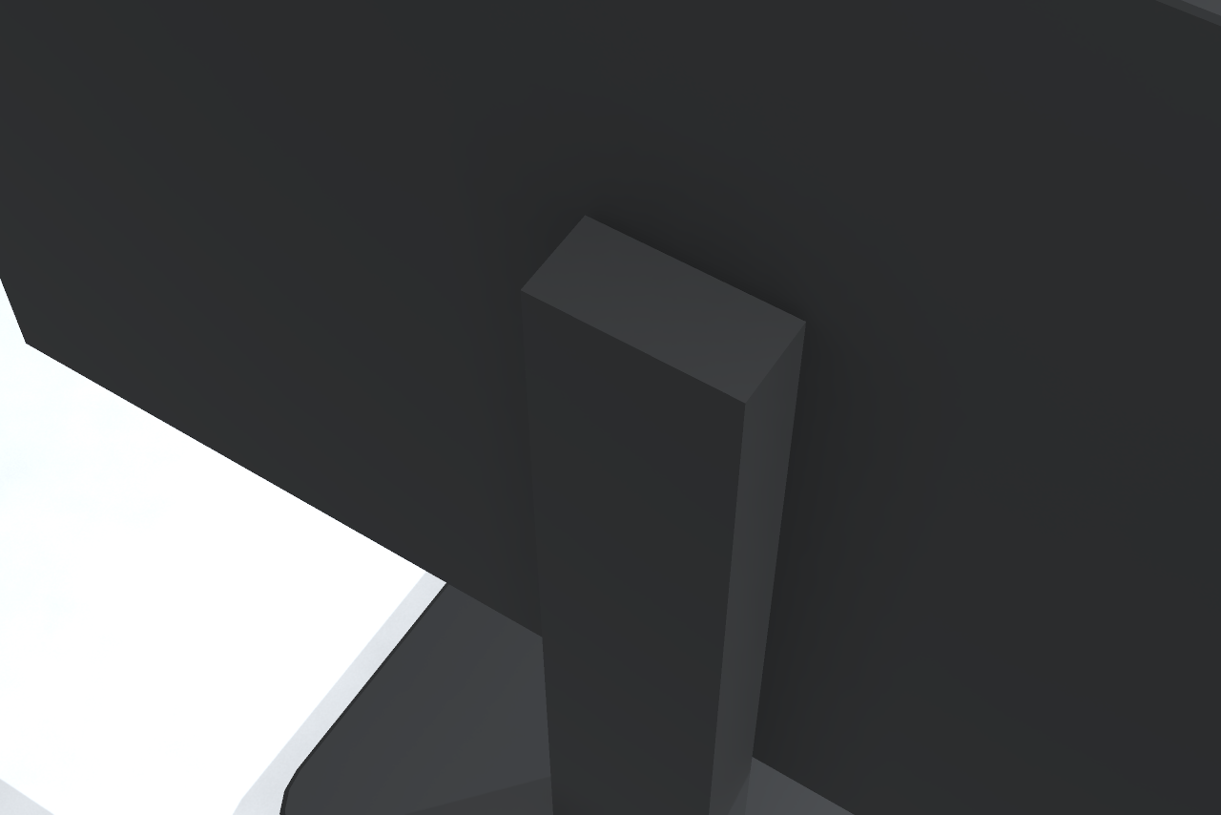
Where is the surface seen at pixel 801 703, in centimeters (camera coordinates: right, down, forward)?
(5.2, 8.1, 53.7)

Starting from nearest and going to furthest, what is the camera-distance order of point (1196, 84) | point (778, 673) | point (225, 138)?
1. point (1196, 84)
2. point (225, 138)
3. point (778, 673)

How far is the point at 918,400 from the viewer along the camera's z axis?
41.0 centimetres

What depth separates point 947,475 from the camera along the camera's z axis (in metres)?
0.424

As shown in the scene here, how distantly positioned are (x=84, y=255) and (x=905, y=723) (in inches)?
11.00

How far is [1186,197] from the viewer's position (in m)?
0.329

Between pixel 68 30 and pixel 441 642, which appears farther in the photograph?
pixel 441 642

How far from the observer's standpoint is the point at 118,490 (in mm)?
722

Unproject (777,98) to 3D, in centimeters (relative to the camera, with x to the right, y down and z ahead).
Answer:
(3.1, -5.8, 36.9)

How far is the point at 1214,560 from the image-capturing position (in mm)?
393

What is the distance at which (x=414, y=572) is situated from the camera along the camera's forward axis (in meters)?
0.701

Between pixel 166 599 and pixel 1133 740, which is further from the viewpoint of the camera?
pixel 166 599

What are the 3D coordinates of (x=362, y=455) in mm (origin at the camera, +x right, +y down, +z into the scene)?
(-74, 14, 583)

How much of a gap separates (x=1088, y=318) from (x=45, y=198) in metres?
0.337

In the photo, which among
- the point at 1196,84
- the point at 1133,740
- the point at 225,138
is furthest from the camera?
the point at 225,138

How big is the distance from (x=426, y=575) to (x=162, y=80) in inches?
10.08

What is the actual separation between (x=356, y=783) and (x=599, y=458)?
238 millimetres

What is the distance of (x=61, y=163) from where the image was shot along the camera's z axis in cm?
55.7

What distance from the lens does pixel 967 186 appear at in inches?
14.04

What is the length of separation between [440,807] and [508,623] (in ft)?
0.233

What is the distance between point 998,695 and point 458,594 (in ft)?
0.836

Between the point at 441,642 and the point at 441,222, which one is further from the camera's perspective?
the point at 441,642

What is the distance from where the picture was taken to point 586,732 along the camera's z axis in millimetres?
565
